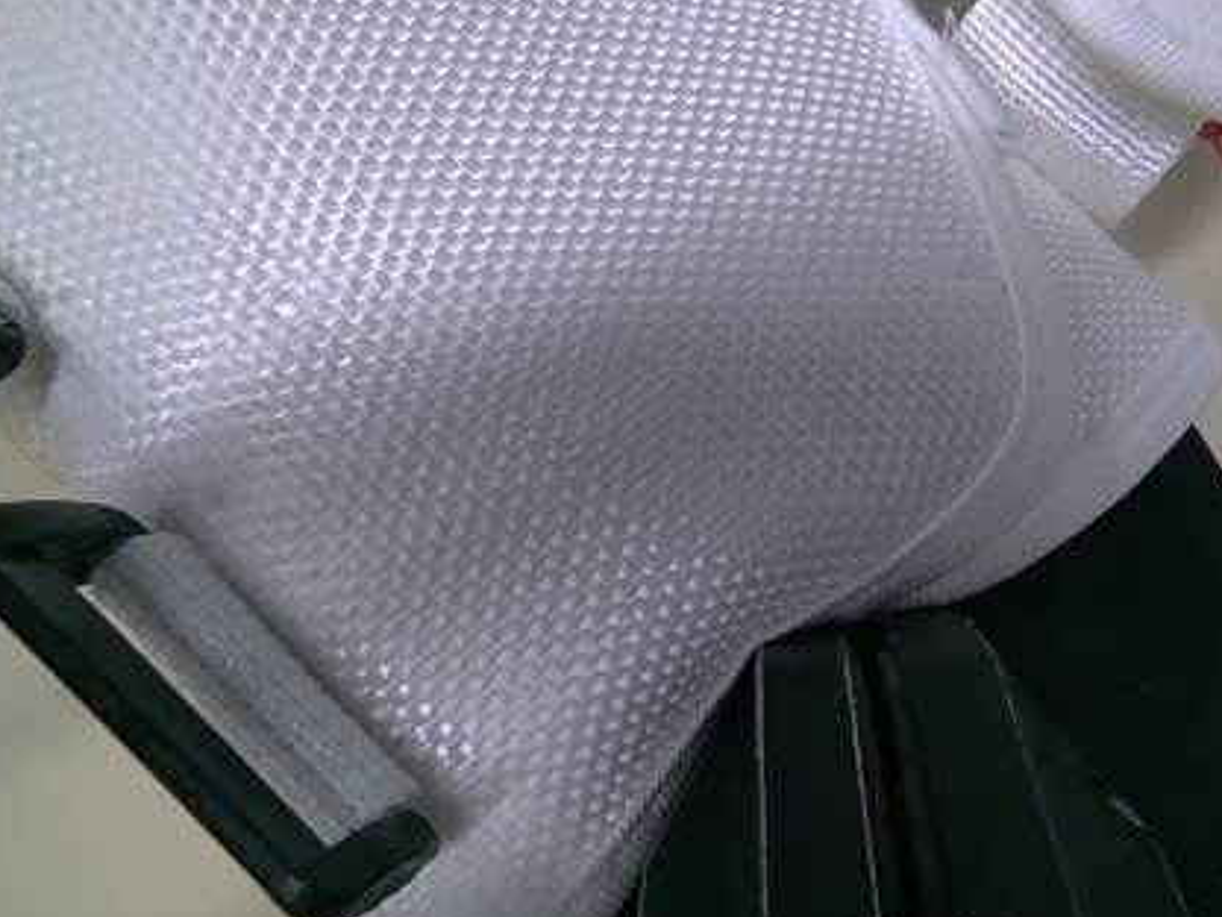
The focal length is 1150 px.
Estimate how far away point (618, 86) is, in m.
0.08
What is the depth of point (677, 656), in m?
0.08
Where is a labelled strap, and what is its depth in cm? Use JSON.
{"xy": [1100, 139], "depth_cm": 10.8}
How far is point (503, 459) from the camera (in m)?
0.07
